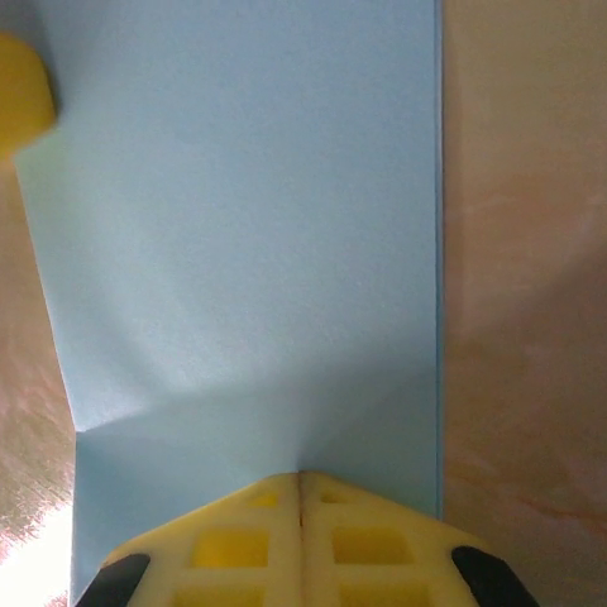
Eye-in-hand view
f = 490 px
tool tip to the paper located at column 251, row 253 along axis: 11 mm.
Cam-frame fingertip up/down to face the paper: Up.
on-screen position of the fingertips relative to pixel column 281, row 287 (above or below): Below.
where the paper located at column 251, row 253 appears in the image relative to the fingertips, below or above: Above.
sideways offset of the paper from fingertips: Left 9 mm.
